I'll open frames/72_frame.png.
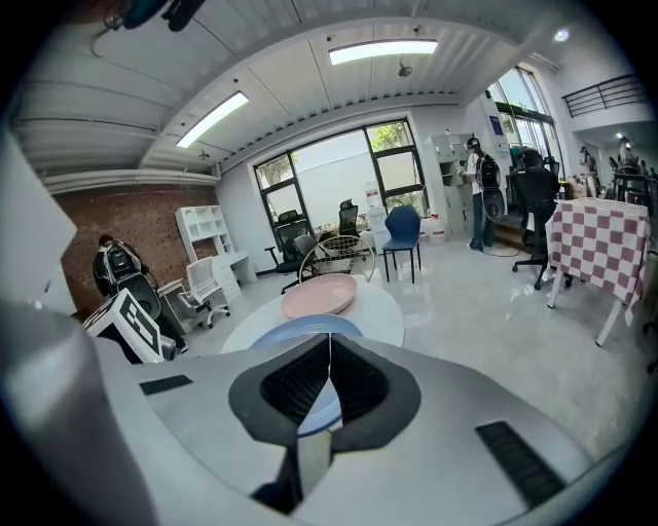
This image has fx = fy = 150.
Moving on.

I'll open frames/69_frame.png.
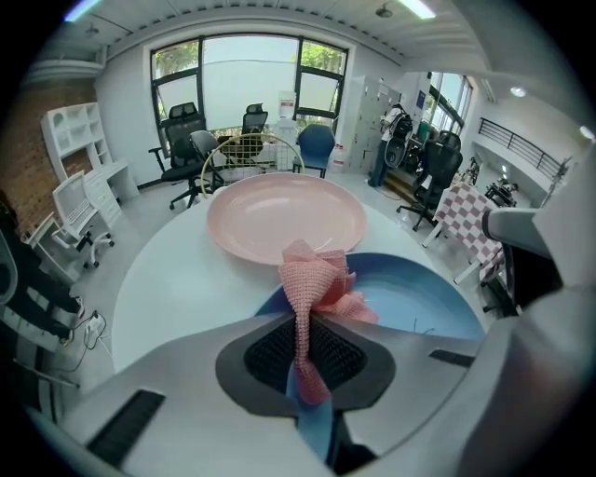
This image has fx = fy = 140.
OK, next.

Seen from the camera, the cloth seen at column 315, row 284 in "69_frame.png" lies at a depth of 0.09 meters.
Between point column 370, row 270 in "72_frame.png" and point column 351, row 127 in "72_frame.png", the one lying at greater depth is point column 351, row 127 in "72_frame.png".
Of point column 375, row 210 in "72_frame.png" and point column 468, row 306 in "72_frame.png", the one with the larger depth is point column 375, row 210 in "72_frame.png".
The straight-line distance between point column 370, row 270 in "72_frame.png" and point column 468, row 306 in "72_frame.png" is 1.36 meters.
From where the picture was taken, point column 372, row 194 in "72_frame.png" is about 2.48 meters away.
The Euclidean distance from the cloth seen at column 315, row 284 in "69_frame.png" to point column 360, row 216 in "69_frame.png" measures 0.17 meters.
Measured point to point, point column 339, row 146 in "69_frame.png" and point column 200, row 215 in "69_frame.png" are 2.79 meters apart.
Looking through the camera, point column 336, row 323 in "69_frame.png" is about 0.08 meters away.
